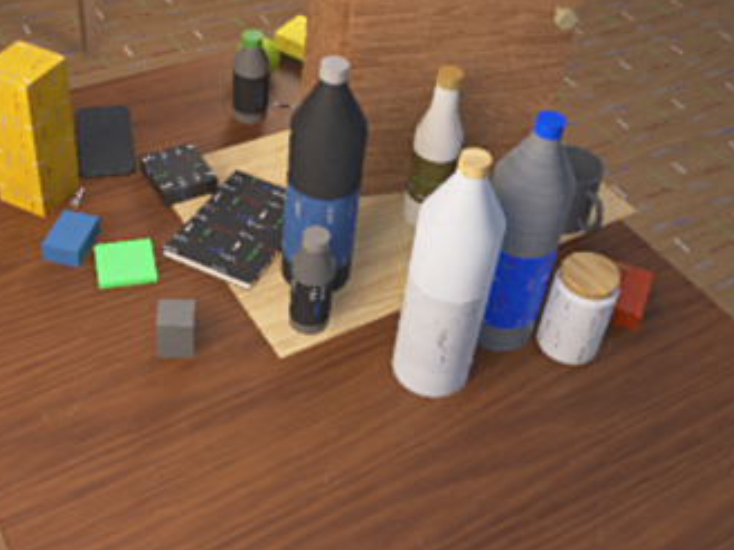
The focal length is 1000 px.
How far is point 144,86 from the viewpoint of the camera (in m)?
1.515

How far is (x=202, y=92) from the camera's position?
1518 millimetres

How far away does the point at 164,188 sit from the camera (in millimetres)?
1311

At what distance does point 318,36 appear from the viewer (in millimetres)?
1303

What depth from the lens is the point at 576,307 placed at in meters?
1.133

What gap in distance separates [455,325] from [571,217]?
0.360 m

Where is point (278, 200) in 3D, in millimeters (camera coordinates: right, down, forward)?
(-119, -101, 1340)

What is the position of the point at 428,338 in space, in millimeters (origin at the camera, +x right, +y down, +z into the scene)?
(66, 67, 1083)

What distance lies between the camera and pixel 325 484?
3.452 feet

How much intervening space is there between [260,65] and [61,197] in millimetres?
336

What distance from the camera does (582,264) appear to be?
114.5 centimetres

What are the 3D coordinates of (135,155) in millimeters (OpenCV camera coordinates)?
(-328, -169, 1395)

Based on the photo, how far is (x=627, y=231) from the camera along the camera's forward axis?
138.6cm

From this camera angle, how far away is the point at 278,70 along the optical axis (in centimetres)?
158.2

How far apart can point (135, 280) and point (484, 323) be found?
42.4 cm
